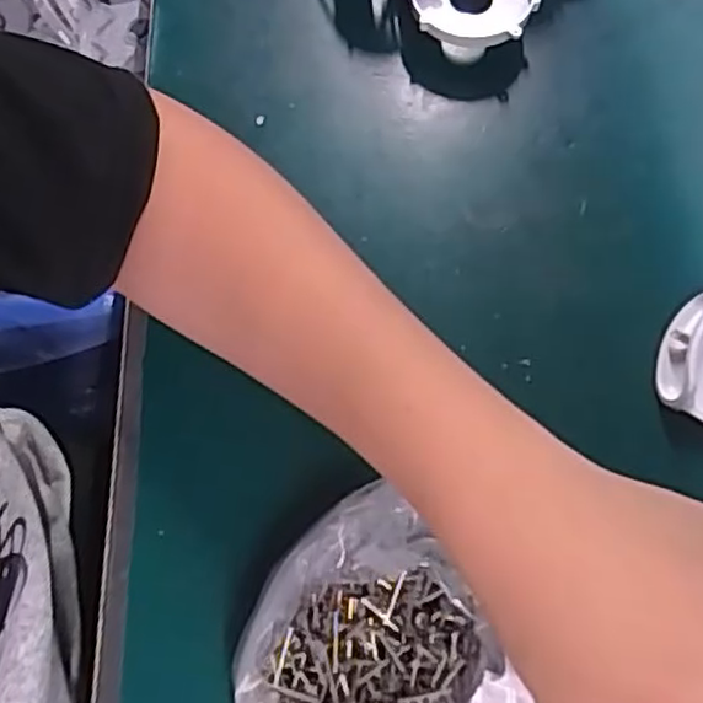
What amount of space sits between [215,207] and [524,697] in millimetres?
200

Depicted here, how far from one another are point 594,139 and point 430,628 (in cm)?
23.7

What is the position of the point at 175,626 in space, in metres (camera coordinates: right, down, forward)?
(-0.068, 0.098, 0.339)

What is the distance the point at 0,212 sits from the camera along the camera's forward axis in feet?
0.86

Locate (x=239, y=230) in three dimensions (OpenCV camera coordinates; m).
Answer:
(-0.043, -0.048, 0.303)

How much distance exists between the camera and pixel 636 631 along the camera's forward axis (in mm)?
230

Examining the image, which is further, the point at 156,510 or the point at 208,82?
the point at 208,82

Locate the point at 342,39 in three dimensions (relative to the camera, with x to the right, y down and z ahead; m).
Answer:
(-0.005, -0.172, 0.416)

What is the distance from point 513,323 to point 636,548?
15.5 cm

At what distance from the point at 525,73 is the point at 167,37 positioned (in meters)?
0.20

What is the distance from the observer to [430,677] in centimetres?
31.7

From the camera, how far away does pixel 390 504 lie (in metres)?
0.32

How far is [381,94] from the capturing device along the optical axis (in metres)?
0.41

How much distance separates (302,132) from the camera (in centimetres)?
39.9

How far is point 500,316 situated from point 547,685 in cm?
17.1

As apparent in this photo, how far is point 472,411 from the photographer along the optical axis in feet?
0.89

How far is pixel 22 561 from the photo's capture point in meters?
0.30

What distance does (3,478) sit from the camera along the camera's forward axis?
11.05 inches

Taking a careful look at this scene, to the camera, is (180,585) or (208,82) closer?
(180,585)

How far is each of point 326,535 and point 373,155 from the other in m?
0.18
